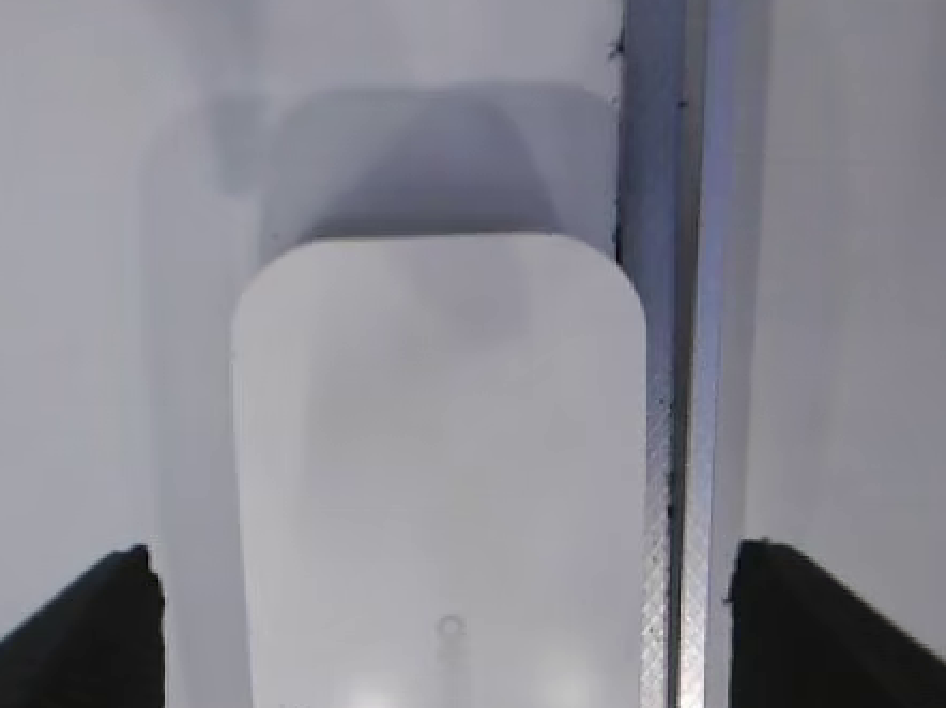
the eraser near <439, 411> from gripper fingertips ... 4.8 cm.
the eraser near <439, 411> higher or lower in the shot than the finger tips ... Higher.
